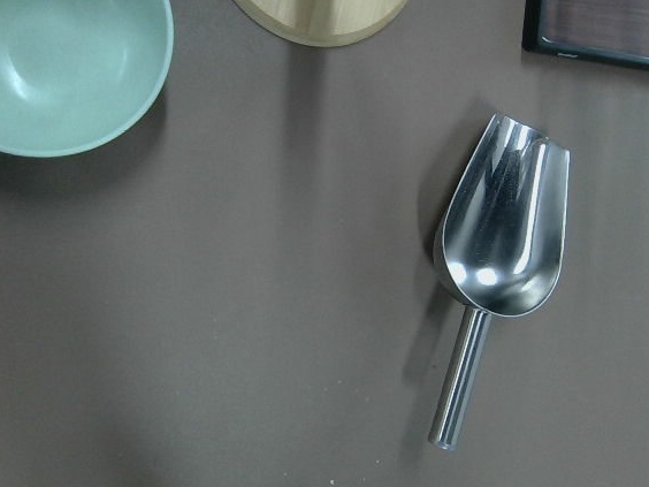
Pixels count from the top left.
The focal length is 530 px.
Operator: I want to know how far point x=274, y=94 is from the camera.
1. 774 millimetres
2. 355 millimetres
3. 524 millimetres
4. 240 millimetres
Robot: 2. 355 millimetres
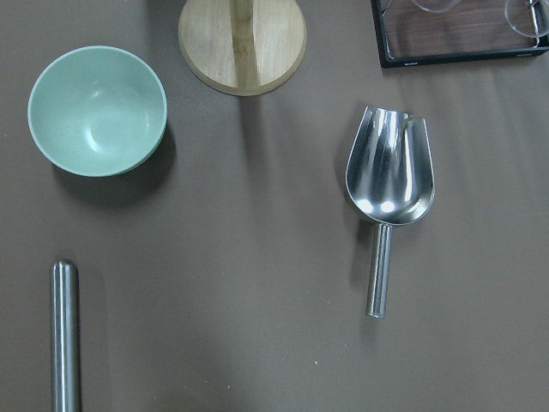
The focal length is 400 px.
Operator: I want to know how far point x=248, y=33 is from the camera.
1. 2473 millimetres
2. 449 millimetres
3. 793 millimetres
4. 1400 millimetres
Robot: 2. 449 millimetres
